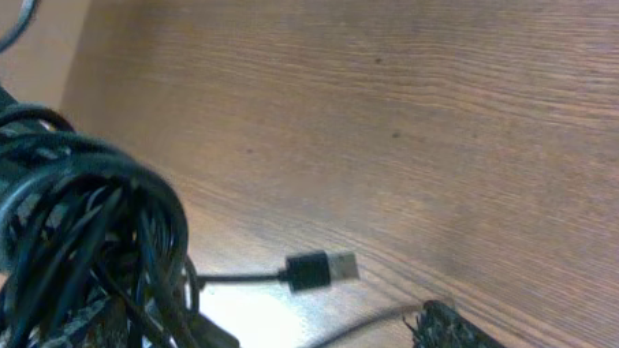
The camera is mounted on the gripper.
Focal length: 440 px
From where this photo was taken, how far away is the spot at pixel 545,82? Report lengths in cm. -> Approximately 33.2 cm
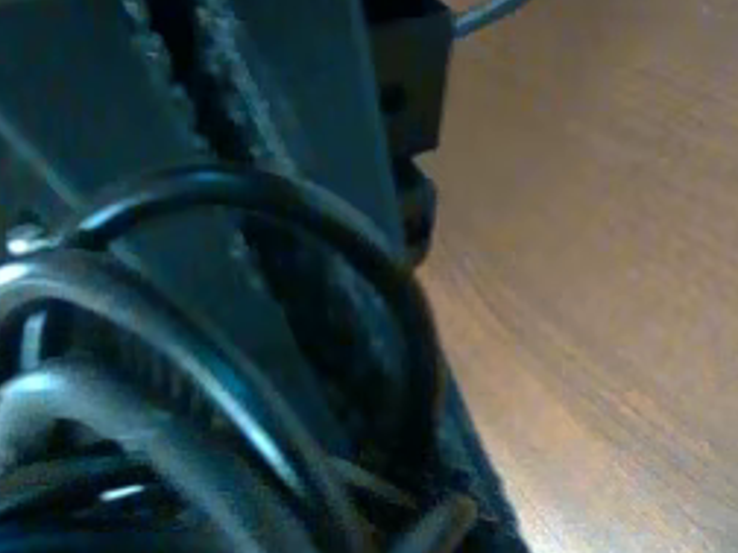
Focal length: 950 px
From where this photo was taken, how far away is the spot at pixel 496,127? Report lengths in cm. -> Approximately 78.1 cm
